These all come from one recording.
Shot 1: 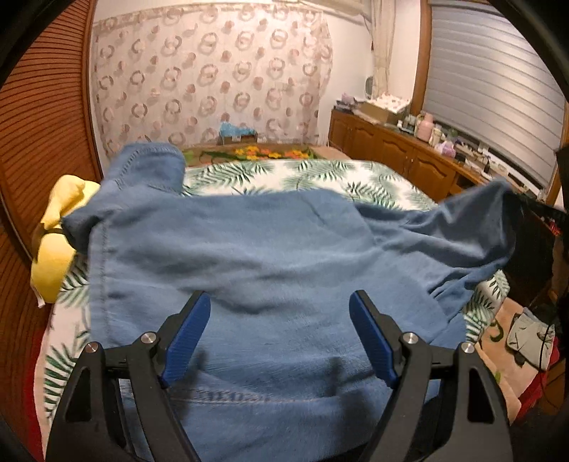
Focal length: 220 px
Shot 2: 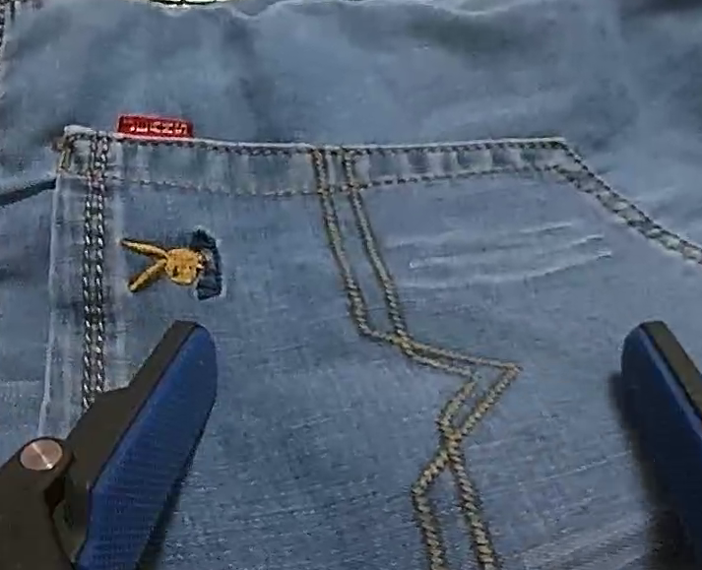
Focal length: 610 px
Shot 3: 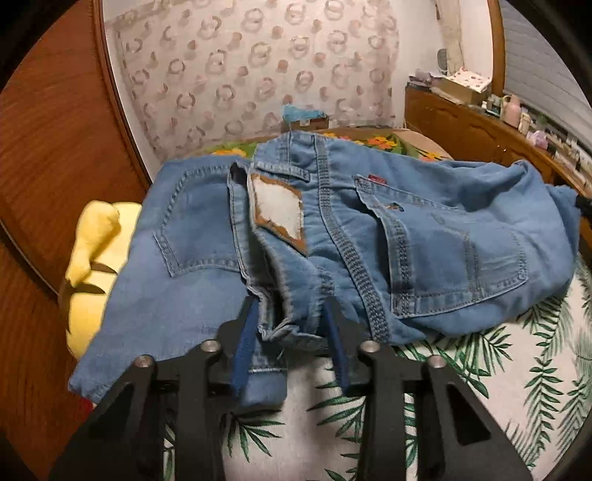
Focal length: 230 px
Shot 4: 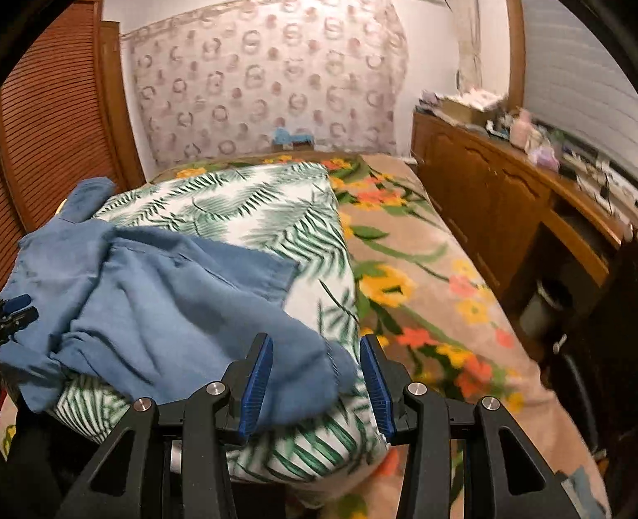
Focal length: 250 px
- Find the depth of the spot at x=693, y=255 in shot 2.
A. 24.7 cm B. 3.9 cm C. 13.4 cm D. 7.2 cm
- C. 13.4 cm
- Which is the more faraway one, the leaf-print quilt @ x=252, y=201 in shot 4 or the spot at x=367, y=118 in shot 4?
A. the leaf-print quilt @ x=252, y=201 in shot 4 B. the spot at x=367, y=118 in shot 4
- B. the spot at x=367, y=118 in shot 4
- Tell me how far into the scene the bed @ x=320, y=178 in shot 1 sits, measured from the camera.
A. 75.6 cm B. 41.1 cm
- B. 41.1 cm
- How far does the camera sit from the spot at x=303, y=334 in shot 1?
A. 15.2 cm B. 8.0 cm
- A. 15.2 cm
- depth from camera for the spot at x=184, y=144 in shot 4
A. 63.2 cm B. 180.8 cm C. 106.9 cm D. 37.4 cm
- B. 180.8 cm
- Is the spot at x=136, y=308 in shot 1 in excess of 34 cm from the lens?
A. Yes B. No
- B. No
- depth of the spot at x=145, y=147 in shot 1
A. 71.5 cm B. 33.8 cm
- B. 33.8 cm
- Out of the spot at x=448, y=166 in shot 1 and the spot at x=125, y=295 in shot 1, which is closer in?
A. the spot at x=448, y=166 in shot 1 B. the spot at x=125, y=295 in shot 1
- B. the spot at x=125, y=295 in shot 1
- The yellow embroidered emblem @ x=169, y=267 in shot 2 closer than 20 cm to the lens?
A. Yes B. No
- A. Yes
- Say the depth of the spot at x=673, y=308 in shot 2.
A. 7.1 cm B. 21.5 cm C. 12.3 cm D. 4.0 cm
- C. 12.3 cm
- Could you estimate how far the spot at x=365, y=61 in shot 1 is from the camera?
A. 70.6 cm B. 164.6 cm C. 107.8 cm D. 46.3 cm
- B. 164.6 cm
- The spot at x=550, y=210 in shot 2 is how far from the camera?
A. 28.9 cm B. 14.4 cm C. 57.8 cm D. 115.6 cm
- B. 14.4 cm
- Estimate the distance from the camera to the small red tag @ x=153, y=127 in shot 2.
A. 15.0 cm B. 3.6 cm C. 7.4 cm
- A. 15.0 cm
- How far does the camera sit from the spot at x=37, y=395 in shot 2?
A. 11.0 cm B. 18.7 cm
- A. 11.0 cm
